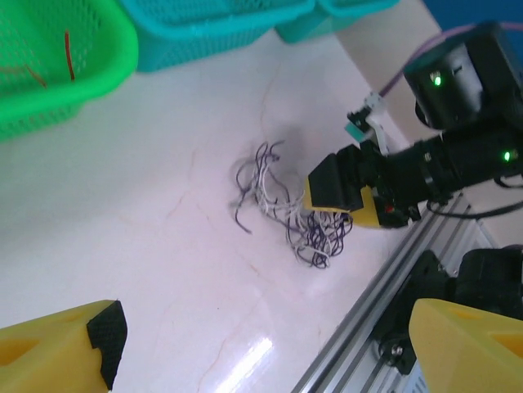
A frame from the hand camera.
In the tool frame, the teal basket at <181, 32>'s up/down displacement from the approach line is 8.0 cm up.
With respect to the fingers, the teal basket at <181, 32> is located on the left.
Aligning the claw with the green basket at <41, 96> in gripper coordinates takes 14.4 cm to the left and 4.1 cm up.
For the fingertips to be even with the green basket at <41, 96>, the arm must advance 14.1 cm.
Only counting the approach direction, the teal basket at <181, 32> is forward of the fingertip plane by 23.7 cm.
